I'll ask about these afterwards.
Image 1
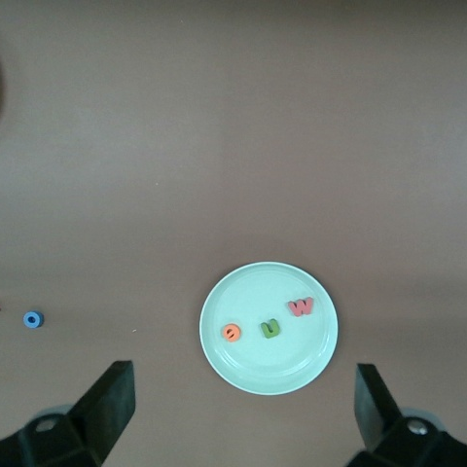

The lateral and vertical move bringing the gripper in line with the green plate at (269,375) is 0.009 m right and 0.195 m down.
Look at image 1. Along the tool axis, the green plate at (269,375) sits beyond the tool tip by 0.379 m.
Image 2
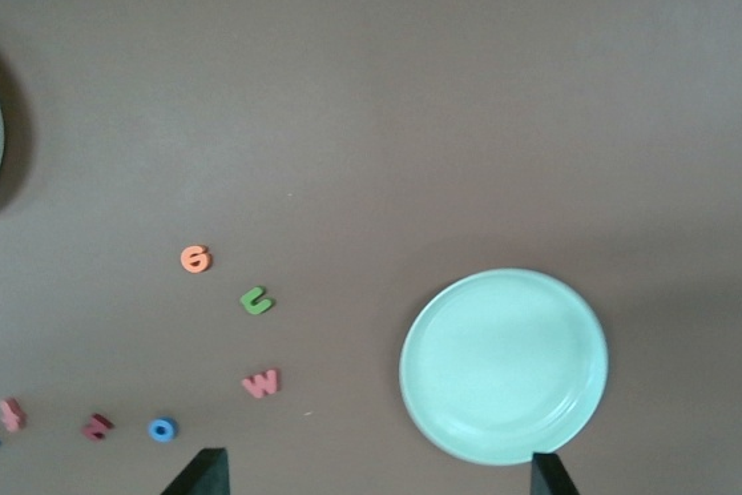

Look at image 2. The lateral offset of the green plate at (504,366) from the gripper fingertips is 0.100 m right.
